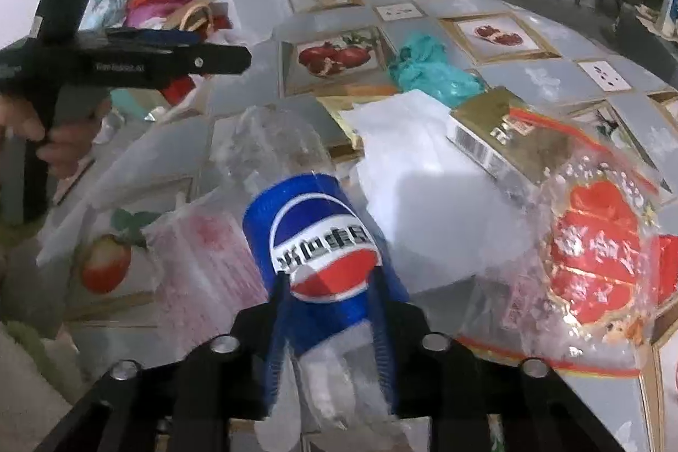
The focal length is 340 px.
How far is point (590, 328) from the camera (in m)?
0.12
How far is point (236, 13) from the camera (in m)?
1.14
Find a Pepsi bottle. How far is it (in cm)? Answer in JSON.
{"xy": [301, 225], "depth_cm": 14.3}
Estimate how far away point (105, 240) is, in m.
0.25
